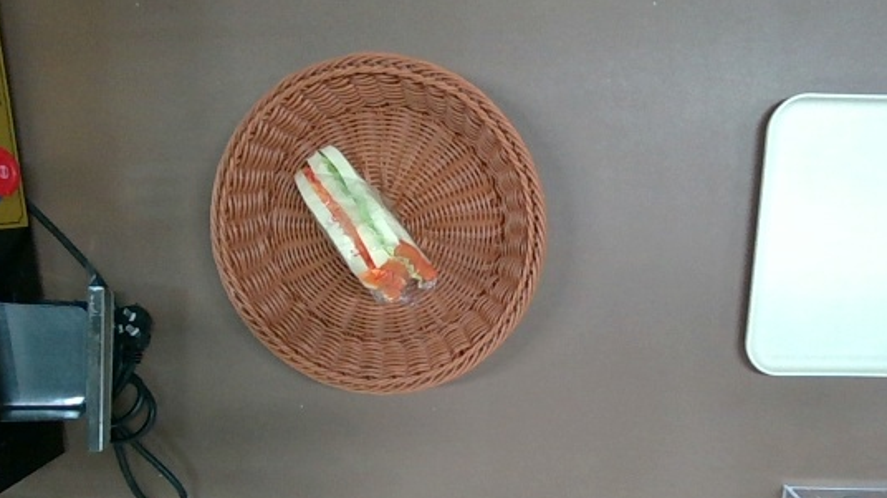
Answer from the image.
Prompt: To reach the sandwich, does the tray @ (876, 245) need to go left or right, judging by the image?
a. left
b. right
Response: a

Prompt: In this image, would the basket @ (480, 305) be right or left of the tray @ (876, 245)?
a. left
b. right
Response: a

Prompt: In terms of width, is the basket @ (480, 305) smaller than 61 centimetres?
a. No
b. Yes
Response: b

